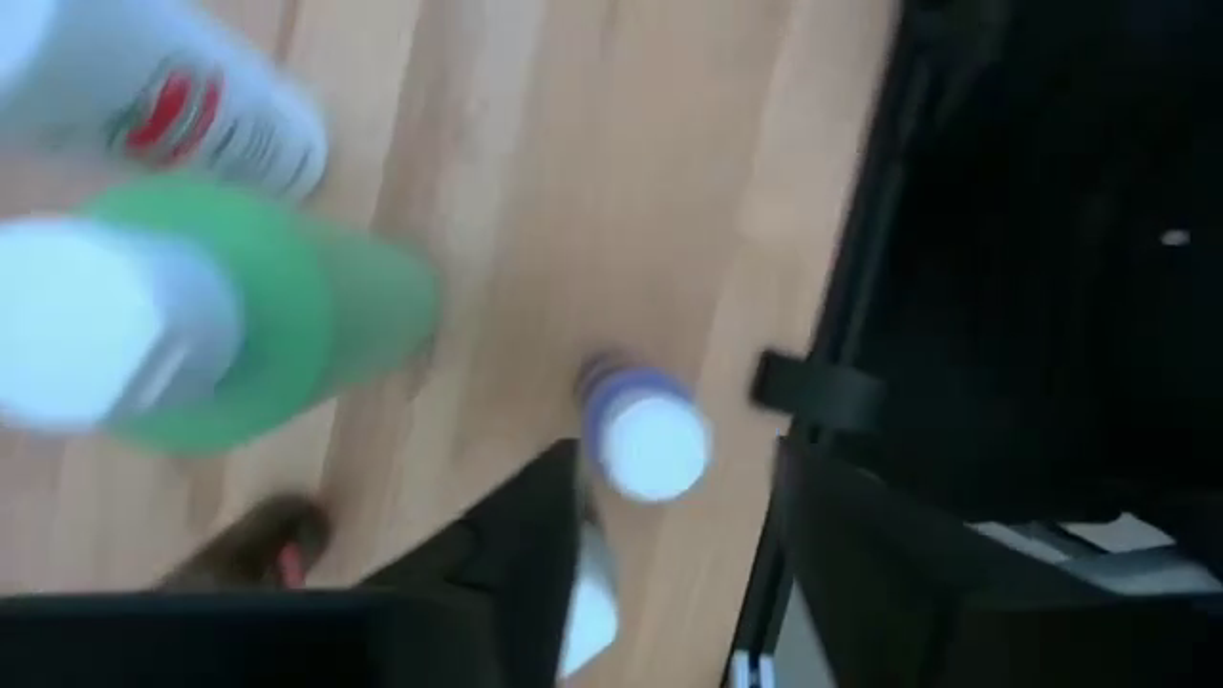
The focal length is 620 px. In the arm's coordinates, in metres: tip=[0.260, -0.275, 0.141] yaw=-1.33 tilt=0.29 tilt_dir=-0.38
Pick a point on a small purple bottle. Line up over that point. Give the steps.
Small purple bottle: at (646, 430)
Where the gripper would land: (625, 406)
Gap right in the picture ≈ 0.005 m
Gap up in the picture ≈ -0.006 m
Picture right, in the arm's axes = (cos(yaw), sin(yaw)) = (cos(-1.33), sin(-1.33)) = (0.238, -0.971)
Picture up, in the arm's axes = (-sin(yaw), cos(yaw)) = (0.971, 0.238)
Move = gap right · picture right + gap up · picture up = 0.005 · (0.238, -0.971) + (-0.006) · (0.971, 0.238) = (-0.005, -0.006) m
New position = tip + move = (0.260, -0.275) + (-0.005, -0.006) = (0.255, -0.281) m
Length of the move = √((-0.005)² + (-0.006)²) = 0.008 m
Lined up before the move (within 0.02 m)? 0.008 < 0.02, so yes
